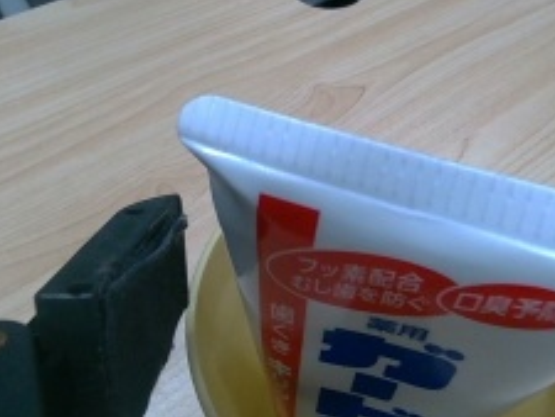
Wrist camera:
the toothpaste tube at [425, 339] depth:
6.0 cm.
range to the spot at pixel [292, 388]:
8.3 cm.
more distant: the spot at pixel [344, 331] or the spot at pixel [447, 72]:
The spot at pixel [447, 72].
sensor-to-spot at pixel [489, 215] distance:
5.7 cm.
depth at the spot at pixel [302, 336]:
6.9 cm.
